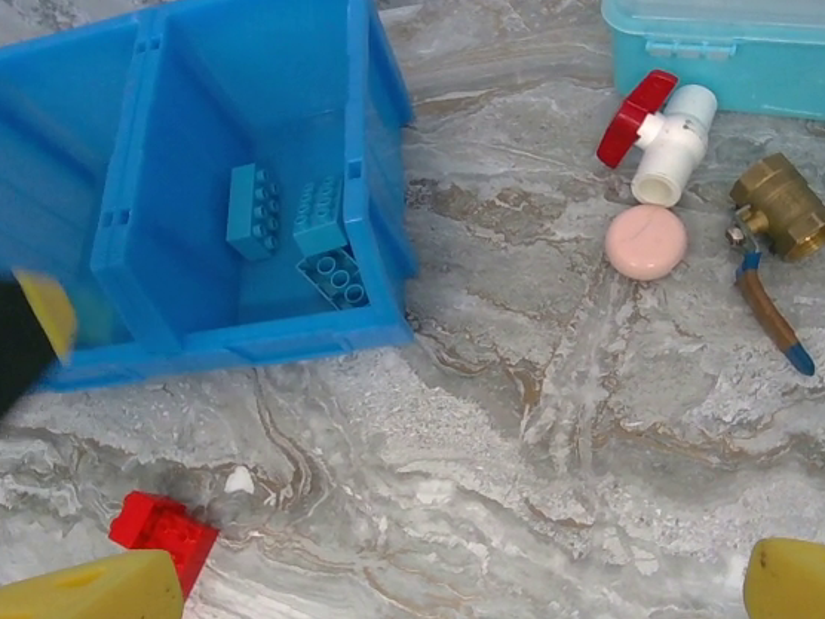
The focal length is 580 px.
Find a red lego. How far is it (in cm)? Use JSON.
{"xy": [152, 521], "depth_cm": 35.7}
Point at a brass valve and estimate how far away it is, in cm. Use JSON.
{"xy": [778, 207], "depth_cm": 33.3}
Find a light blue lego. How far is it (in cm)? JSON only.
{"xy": [254, 195], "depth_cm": 42.0}
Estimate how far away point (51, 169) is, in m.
0.460
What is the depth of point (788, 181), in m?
0.333
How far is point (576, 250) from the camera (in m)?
0.386
